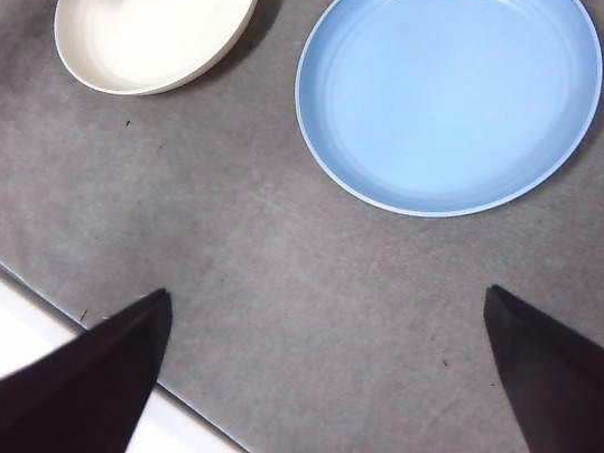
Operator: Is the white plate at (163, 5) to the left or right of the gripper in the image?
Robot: Left
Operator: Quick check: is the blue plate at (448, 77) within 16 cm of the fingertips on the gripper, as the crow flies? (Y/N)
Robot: N
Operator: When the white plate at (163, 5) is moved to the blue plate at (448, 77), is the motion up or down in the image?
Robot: Down
